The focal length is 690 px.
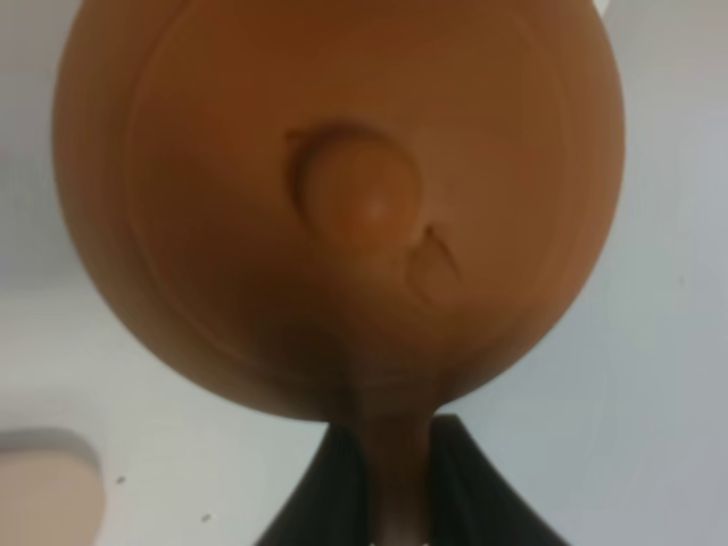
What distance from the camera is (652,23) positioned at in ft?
0.945

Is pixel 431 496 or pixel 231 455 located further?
pixel 231 455

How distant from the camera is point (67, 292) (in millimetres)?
209

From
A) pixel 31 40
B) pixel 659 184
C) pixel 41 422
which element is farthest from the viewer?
pixel 659 184

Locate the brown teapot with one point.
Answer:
(341, 206)

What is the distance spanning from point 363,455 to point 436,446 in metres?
0.011

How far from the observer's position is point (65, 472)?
0.260m

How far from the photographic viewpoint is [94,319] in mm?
225

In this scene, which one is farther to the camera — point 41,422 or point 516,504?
point 41,422

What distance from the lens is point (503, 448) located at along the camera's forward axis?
0.398 meters

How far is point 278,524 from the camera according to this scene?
0.279 feet

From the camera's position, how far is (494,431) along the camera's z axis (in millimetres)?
386

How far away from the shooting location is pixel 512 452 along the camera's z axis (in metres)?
0.404

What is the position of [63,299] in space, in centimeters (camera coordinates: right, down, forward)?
(-9.1, 0.8, 21.0)

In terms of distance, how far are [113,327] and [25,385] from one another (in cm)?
3.1

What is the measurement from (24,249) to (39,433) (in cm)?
8.1

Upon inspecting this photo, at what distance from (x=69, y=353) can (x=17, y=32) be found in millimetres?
110

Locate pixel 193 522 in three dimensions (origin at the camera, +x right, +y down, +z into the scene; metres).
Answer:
(-0.087, 0.125, 0.351)
